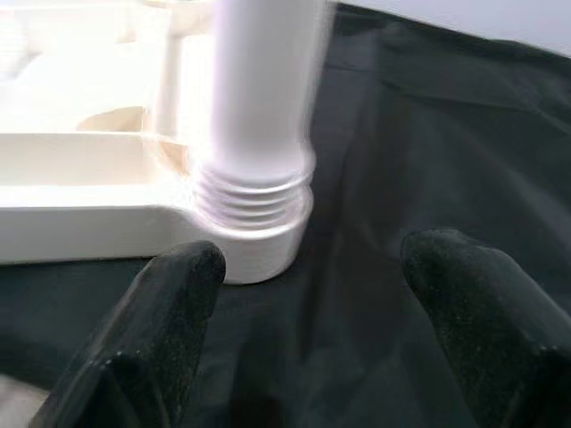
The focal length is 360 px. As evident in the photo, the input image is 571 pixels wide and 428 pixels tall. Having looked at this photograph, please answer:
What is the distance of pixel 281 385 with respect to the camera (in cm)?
15.8

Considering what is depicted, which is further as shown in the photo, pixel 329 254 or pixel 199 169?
pixel 329 254

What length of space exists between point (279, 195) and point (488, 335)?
9.7cm

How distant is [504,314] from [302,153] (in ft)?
0.337

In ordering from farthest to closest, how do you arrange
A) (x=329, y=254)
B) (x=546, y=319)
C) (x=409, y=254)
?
(x=329, y=254) > (x=409, y=254) > (x=546, y=319)

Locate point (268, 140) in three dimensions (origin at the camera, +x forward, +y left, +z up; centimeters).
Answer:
(13.3, 0.7, 2.6)

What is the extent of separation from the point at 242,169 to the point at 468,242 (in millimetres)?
84

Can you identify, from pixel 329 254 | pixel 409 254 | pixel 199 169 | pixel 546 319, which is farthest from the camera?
pixel 329 254

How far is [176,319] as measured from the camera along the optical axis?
0.067m

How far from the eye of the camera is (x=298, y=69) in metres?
0.120

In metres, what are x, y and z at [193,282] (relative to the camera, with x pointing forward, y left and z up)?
(0.078, 0.020, -0.016)

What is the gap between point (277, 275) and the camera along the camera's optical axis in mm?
193

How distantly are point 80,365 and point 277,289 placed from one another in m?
0.138

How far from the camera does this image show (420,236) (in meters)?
0.097

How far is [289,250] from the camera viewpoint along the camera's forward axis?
180mm

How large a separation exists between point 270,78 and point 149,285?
78 mm

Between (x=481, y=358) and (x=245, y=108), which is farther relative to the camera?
(x=245, y=108)

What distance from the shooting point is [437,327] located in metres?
0.086

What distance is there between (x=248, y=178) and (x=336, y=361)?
0.093m

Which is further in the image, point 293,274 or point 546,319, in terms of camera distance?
point 293,274

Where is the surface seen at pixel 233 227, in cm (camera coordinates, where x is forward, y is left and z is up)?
(15.5, 2.2, -0.8)

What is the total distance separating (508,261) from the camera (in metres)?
0.074

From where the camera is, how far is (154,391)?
6.0cm
